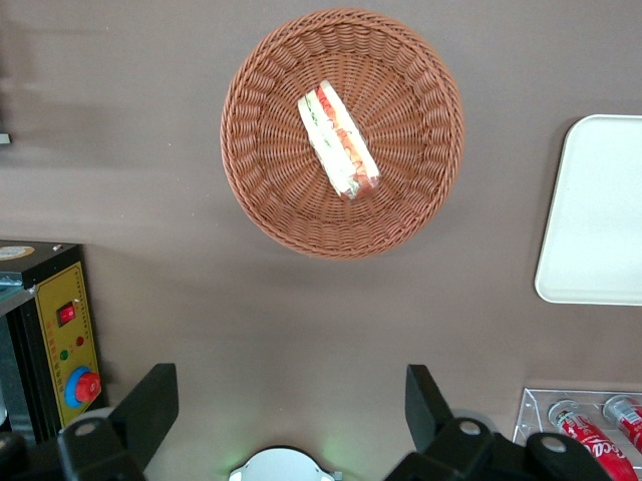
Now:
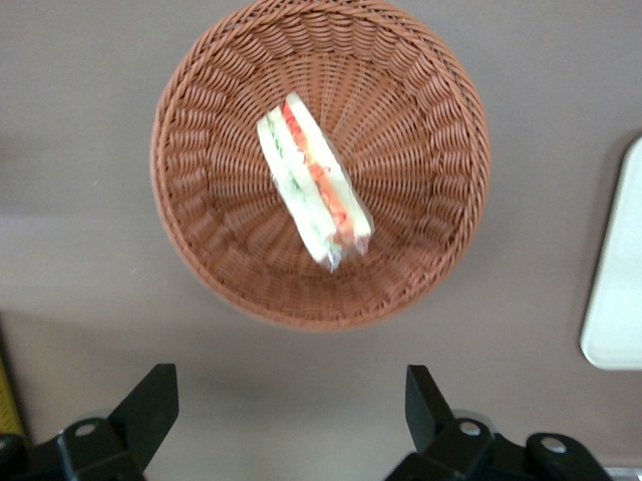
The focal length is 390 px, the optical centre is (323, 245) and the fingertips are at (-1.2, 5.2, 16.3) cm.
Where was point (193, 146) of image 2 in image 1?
[249, 117]
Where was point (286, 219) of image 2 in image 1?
[313, 176]
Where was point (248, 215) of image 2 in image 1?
[285, 172]
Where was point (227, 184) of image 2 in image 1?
[271, 147]
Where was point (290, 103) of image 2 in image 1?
[323, 87]
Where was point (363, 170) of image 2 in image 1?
[373, 140]
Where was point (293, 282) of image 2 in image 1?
[316, 225]
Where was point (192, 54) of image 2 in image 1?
[257, 50]
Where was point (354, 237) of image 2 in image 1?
[367, 177]
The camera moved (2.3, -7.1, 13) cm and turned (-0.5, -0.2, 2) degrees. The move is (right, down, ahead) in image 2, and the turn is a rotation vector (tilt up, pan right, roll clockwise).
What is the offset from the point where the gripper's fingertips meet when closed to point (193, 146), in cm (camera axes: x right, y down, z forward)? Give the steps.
Match in image 1: (249, 117)
Lens distortion: small
Without the rotation = (249, 117) rotated by (0.5, 0.2, -2) degrees = (246, 116)
Parallax in x = 246 - 193 = 53 px
Pixels from centre = 246 - 323 = -77 px
Depth = (focal length × move right - pixels from centre × move ahead) / parallax = (390 × 2.3 - (-77) × 13) / 53 = (897 - (-1001)) / 53 = 1898 / 53 = 35.8 cm
Right of the camera ≈ -12.1 cm
Down from the camera ≈ -9.1 cm
Offset = (right, down, depth) - fingertips = (-12.1, -9.1, 35.8) - (-1.2, 5.2, 16.3) = (-10.9, -14.3, 19.5) cm
Between the fingers? no
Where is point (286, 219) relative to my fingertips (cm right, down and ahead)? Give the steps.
Match in image 1: (313, 176)
Lens distortion: small
Without the rotation = (313, 176) rotated by (0.5, 0.2, -2) degrees = (312, 173)
Parallax in y = 173 - 219 = -46 px
Pixels from centre = 173 - 245 = -72 px
Depth = (focal length × move down - pixels from centre × move ahead) / parallax = (390 × (-7.1) - (-72) × 13) / (-46) = (-2769 - (-936)) / (-46) = -1833 / (-46) = 39.8 cm
Right of the camera = (x - centre x) × depth / focal length = (286 - 323) × 39.8 / 390 = -3.8 cm
Down from the camera = (y - centre y) × depth / focal length = (219 - 245) × 39.8 / 390 = -2.7 cm
Offset = (right, down, depth) - fingertips = (-3.8, -2.7, 39.8) - (-1.2, 5.2, 16.3) = (-2.6, -7.9, 23.5) cm
Between the fingers? no
